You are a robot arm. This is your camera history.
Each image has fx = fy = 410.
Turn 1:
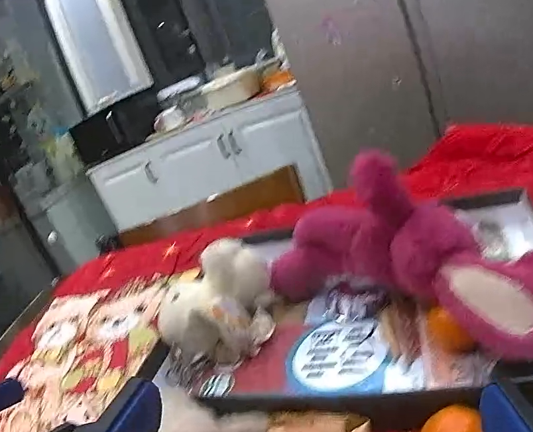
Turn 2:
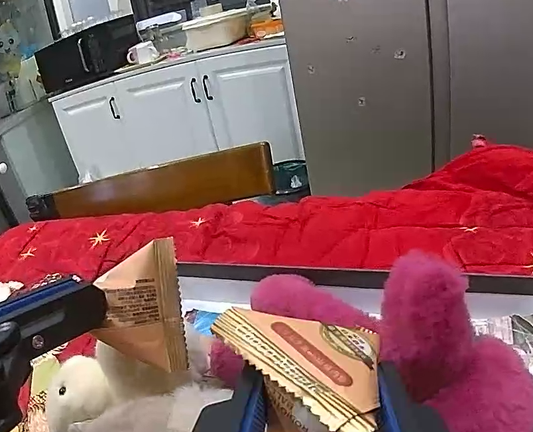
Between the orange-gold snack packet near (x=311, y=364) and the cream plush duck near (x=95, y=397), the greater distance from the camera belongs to the cream plush duck.
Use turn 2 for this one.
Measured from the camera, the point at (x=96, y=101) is 177.3 cm away.
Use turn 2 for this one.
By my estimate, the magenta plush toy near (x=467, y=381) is 12.2 cm from the camera.
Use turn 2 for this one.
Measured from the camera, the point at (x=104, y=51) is 169.1 cm away.
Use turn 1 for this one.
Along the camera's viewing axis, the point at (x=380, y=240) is 25.5 cm out.
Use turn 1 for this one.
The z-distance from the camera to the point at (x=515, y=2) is 90.2 cm.
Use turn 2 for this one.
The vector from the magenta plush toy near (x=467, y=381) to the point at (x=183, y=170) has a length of 52.7 cm.
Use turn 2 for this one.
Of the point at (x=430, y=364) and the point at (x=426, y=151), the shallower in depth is the point at (x=430, y=364).
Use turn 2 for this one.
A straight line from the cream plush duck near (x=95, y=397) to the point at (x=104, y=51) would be 186.9 cm long.
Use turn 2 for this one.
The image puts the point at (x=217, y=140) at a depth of 175.1 cm.
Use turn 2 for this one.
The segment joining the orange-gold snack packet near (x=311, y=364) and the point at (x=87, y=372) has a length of 14.8 cm.
